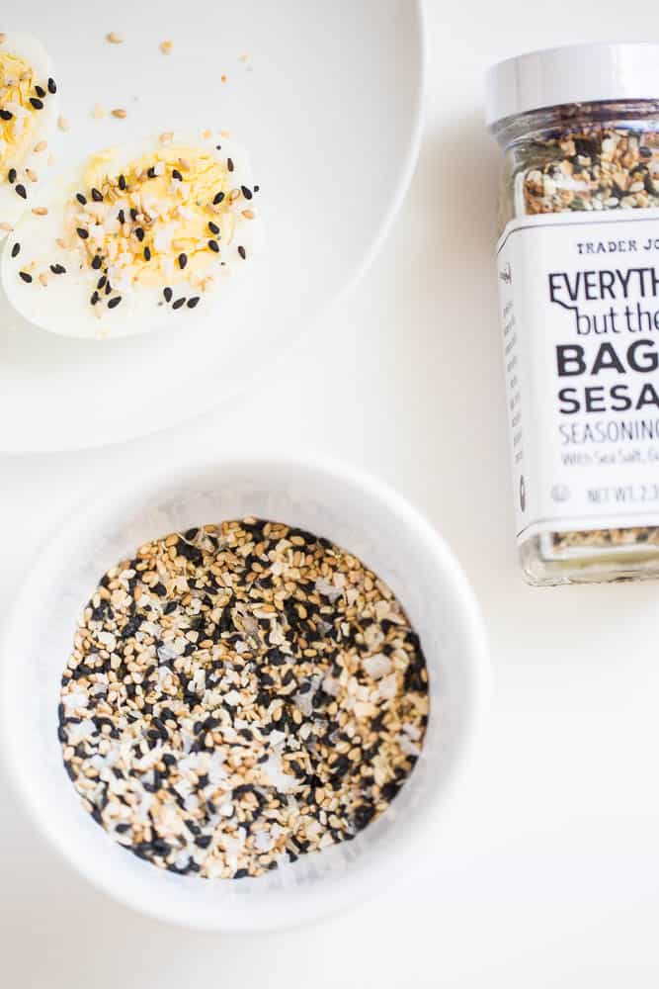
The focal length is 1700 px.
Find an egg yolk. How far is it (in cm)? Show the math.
Pixel: (155, 218)
Edge pixels: (66, 233), (250, 196)
Apparent size = sqrt((250 - 66)**2 + (233 - 196)**2) = 188 px
Actual size ~ 3.7 cm
Distance = focal length * actual size / apparent size = 1700 * 3.7 / 188 = 33.5 cm
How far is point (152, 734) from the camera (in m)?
0.323
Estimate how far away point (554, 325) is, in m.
0.319
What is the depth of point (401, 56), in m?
0.332
